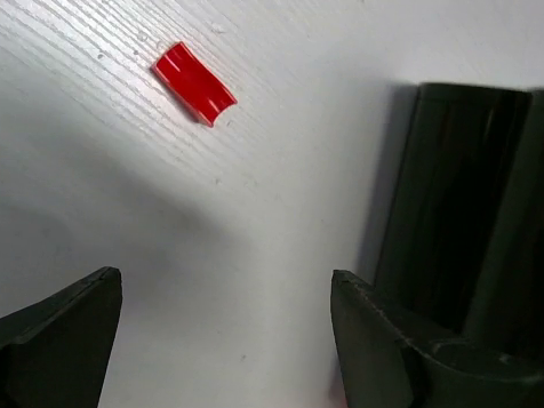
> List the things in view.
Small red curved piece, pale surface, black gripper fingers, dark glossy object
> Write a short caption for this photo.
A small, shiny piece lies on a pale surface in front of a dark gripper.
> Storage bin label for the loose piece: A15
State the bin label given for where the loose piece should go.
The loose piece should go in bin A15.
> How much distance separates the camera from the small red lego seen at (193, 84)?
7.5 inches
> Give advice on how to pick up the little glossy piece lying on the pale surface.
Line the fingers up with its sides and close them gently so it doesn't slip away.
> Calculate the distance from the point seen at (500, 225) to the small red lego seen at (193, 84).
5.4 inches
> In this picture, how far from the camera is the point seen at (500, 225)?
7.2 inches
